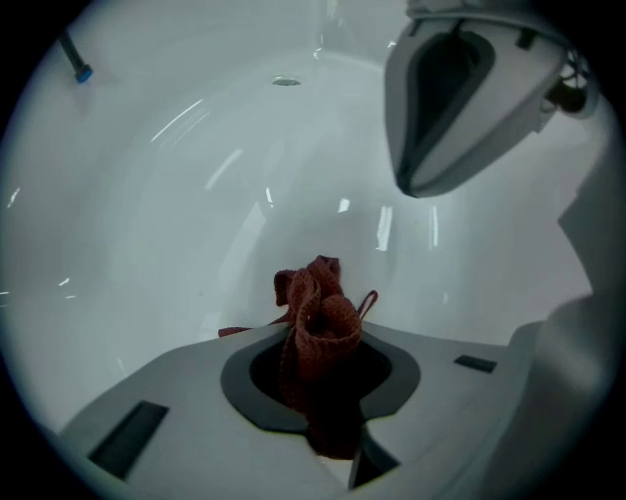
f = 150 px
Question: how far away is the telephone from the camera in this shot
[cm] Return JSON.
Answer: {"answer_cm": null}

